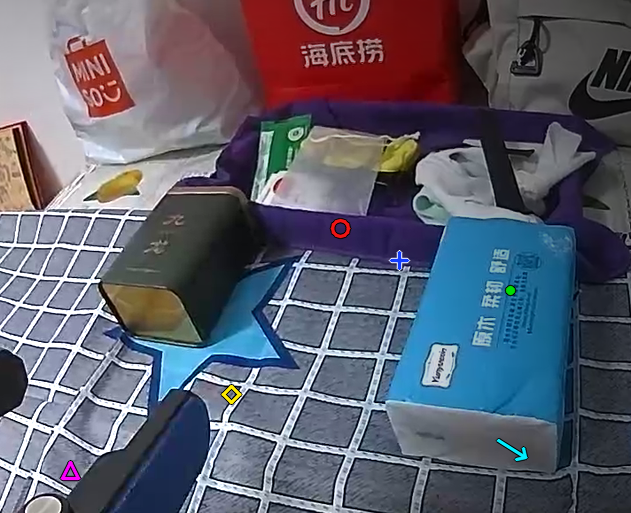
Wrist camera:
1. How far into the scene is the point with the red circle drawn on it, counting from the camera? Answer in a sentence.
The point with the red circle drawn on it lies at roughly 0.427 m from the camera.
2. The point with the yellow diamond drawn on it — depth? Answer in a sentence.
The estimated depth of the point with the yellow diamond drawn on it from the camera is 0.357 m.
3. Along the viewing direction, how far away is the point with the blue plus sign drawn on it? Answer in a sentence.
The range from the camera to the point with the blue plus sign drawn on it is 0.418 m.
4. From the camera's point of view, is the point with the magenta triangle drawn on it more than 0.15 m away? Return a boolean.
true
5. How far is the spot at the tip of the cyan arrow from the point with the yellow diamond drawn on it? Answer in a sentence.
The direct distance between the spot at the tip of the cyan arrow and the point with the yellow diamond drawn on it works out to 0.193 m.
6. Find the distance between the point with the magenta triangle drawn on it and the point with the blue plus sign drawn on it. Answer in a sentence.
A straight line from the point with the magenta triangle drawn on it to the point with the blue plus sign drawn on it would be 0.290 m long.
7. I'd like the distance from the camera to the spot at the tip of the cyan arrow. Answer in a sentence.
From the viewpoint of this photo, the spot at the tip of the cyan arrow is 0.256 m away.
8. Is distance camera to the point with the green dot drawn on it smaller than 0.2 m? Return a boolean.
false
